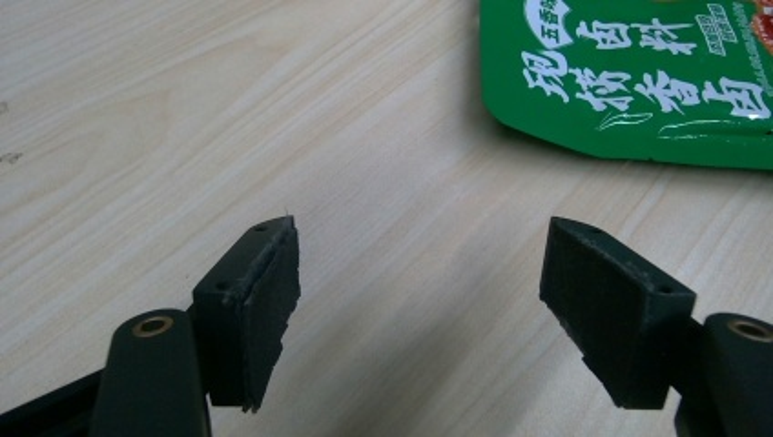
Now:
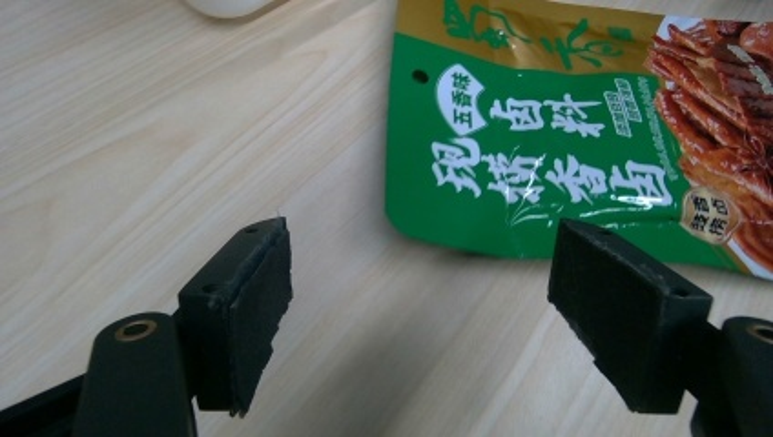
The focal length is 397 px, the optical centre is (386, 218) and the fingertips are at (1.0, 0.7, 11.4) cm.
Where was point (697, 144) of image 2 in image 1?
out of view
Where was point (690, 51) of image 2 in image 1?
out of view
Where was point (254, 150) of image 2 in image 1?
[347, 58]
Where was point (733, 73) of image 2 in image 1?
out of view
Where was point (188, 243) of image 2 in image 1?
[290, 132]
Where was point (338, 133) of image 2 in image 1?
[425, 48]
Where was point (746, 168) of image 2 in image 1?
out of view
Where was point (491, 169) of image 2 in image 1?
[578, 80]
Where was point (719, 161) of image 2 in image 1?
out of view
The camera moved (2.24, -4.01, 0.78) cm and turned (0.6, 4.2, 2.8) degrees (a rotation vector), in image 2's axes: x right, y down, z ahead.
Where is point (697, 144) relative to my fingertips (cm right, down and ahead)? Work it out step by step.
In image 1: out of view, so can't triangulate
Depth ≈ 17.7 cm
Right of the camera ≈ 14.0 cm
Down from the camera ≈ -3.4 cm
From the fingertips = (right, down, depth) − fingertips = (14.0, -3.4, 17.7) − (1.0, 0.7, 11.4) = (13.0, -4.1, 6.3) cm
Would closing now pinch that exact spot? no
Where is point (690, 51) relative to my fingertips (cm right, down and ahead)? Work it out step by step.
In image 1: out of view, so can't triangulate
Depth ≈ 21.1 cm
Right of the camera ≈ 16.3 cm
Down from the camera ≈ -9.0 cm
From the fingertips = (right, down, depth) − fingertips = (16.3, -9.0, 21.1) − (1.0, 0.7, 11.4) = (15.3, -9.7, 9.7) cm
Would closing now pinch that exact spot? no
